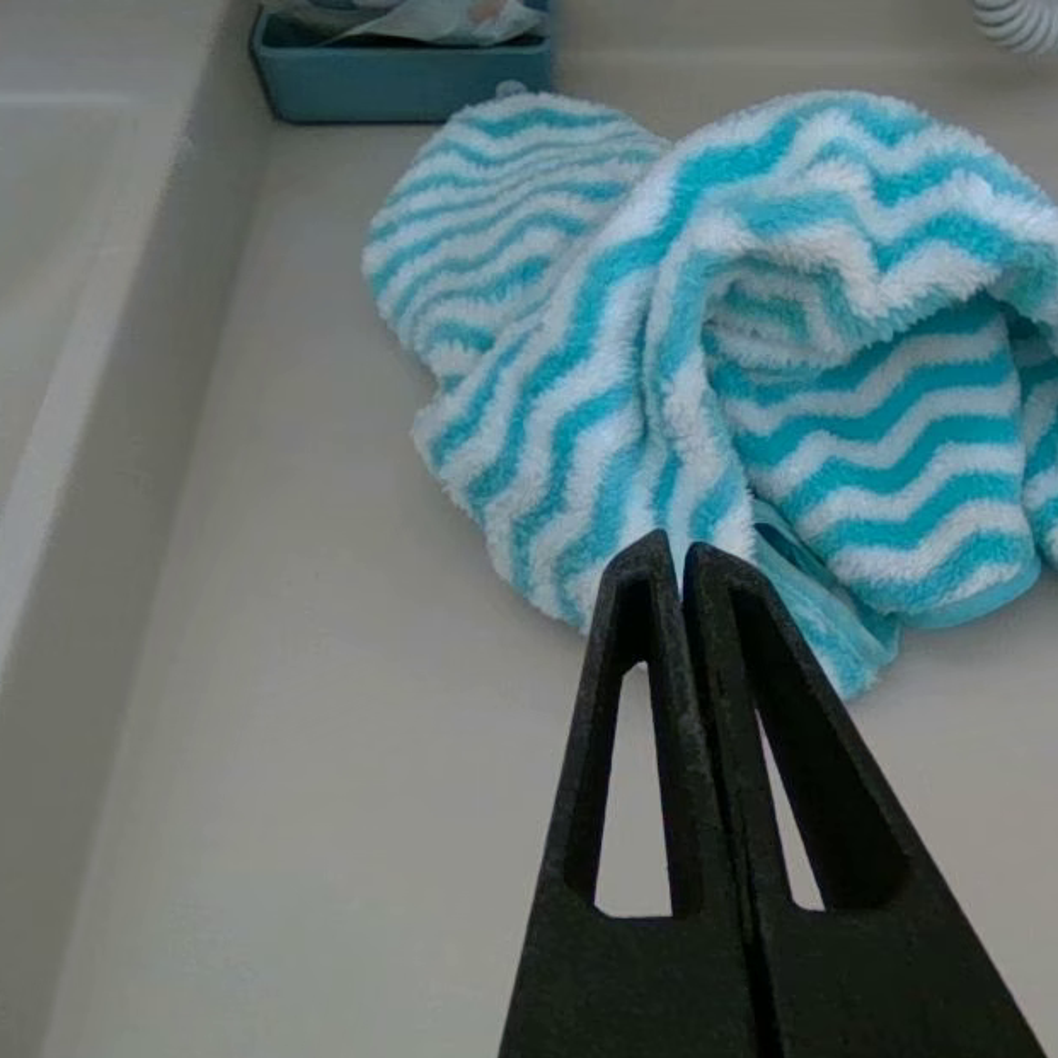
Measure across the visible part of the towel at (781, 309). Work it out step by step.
True span ≈ 14.5 cm
Opposite edges: (723, 119), (889, 660)
Span in pixels = √((889 - 723)² + (660 - 119)²) = 566 px
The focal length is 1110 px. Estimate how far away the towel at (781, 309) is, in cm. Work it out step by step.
Distance = focal length × true span / span in pixels = 1110 × 14.5 / 566 = 28.4 cm
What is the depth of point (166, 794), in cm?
29.3
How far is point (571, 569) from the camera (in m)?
0.289
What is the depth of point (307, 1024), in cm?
26.3
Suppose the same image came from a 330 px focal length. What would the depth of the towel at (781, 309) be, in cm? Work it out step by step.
Distance = focal length × true span / span in pixels = 330 × 14.5 / 566 = 8.5 cm
